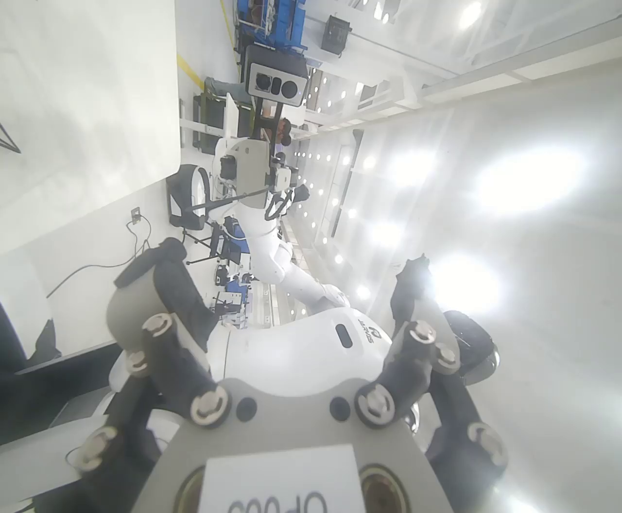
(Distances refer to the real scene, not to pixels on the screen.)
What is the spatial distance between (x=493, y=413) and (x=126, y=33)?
555.5 cm

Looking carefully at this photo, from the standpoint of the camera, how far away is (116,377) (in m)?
0.38

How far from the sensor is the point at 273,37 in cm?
450.3

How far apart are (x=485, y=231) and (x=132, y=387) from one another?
4.93m

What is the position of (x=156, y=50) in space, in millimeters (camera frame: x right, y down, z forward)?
(-310, -445, 472)

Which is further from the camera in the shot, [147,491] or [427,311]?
[427,311]

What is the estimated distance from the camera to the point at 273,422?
55 mm

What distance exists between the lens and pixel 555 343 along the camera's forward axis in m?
3.00

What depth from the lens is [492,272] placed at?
11.899 feet

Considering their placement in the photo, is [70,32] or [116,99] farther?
[116,99]

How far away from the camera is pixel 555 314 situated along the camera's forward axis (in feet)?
9.88

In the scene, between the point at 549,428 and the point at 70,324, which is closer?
the point at 70,324

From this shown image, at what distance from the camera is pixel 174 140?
2.042 ft

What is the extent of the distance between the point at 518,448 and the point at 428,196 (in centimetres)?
439.4

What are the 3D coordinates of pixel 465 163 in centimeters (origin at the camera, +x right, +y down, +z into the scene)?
(312.4, -170.5, 406.8)

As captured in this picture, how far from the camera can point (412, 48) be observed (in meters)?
4.59

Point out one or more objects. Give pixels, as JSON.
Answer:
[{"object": "tie", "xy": [214, 203]}]

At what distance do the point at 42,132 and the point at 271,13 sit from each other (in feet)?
20.20
